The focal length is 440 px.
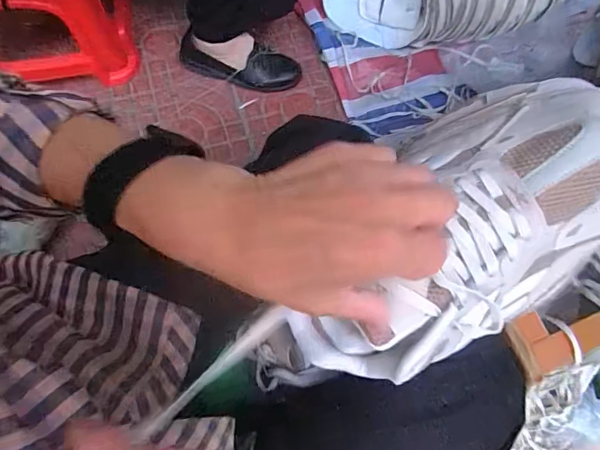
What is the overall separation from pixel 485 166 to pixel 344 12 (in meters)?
0.838

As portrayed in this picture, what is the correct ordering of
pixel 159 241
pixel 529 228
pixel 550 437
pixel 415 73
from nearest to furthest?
pixel 159 241 < pixel 529 228 < pixel 550 437 < pixel 415 73

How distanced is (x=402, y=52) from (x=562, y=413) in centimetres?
77.8

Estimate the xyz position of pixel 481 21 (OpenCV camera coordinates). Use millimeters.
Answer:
(398, -445, 907)

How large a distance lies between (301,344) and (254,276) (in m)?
0.135

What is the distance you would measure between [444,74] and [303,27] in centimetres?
33.5

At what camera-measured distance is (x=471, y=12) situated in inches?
35.01

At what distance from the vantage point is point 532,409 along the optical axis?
668mm

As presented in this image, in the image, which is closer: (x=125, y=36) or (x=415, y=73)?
(x=125, y=36)

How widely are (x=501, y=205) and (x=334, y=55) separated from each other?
2.565 ft

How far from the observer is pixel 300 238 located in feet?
0.646

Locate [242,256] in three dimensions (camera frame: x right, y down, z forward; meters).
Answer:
(-0.025, 0.014, 0.200)

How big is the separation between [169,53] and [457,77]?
24.65 inches

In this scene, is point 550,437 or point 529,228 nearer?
point 529,228

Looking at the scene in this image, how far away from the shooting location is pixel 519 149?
0.285 m

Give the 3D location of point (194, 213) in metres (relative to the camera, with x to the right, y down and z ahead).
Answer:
(-0.047, -0.006, 0.201)

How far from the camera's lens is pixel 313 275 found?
0.203m

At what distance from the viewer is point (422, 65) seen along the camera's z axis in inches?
37.94

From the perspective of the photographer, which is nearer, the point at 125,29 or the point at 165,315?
the point at 165,315

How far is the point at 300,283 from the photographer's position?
20.5 centimetres

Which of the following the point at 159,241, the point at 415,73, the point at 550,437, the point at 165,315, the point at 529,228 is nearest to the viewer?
the point at 159,241

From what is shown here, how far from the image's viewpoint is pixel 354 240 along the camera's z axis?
7.78 inches

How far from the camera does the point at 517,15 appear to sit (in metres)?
0.908
